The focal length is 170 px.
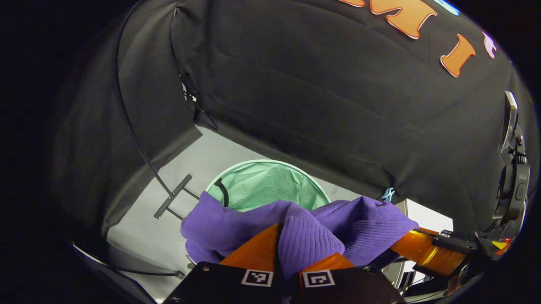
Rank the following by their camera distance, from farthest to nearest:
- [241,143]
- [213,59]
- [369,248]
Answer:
1. [241,143]
2. [213,59]
3. [369,248]

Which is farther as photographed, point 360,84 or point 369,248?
point 360,84

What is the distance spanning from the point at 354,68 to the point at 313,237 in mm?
513

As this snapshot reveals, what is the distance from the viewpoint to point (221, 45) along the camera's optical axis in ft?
1.601

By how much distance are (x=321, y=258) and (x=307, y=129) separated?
593mm

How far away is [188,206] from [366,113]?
0.756 meters

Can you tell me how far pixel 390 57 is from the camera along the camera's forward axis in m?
0.314

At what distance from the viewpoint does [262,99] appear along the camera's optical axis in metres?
0.609

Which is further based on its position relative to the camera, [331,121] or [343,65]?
[331,121]

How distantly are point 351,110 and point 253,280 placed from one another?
57.9 cm

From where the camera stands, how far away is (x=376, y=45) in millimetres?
305

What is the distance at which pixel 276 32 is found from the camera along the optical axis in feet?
1.291

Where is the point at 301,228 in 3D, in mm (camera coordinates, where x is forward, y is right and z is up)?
(104, 20, -61)

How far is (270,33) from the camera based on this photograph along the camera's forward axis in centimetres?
40.3

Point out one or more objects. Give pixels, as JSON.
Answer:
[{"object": "round mint-green hamper", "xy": [264, 182]}, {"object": "purple ribbed garment", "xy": [342, 222]}]

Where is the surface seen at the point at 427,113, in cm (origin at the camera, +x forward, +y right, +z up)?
(36.6, 53.4, 16.3)

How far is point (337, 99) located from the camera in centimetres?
49.7

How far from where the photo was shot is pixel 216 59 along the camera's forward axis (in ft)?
1.773
